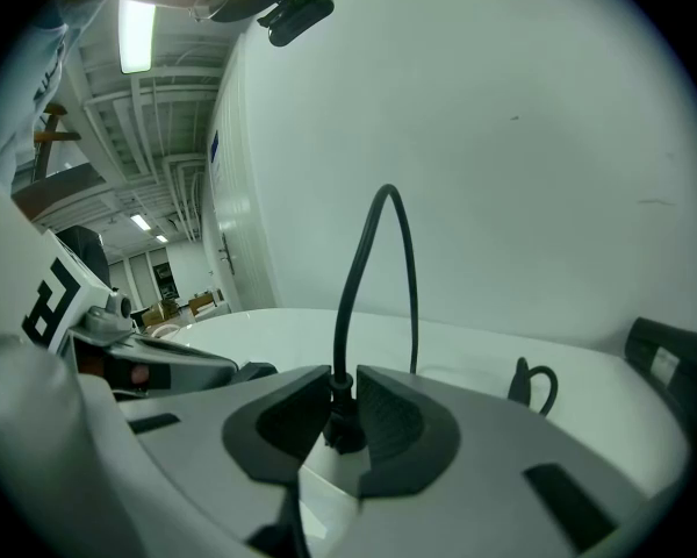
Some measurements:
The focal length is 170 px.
The surface at <400, 415> sits 5.1 centimeters from the camera.
The direct distance between the black plug at <344, 424> and the surface at <343, 394> works out to 2.0 centimeters.
From where the picture was taken, the black plug at <344, 424> is about 7.5 centimeters away.
The camera sees the surface at <343, 394> at a depth of 7.5 centimeters.
Between the surface at <308, 380> and the surface at <484, 376>, the one more in the foreground is the surface at <308, 380>.
The range from the camera to the surface at <327, 415> is 7.5 centimeters.
The camera is separated from the surface at <343, 424> by 7.5 centimeters.
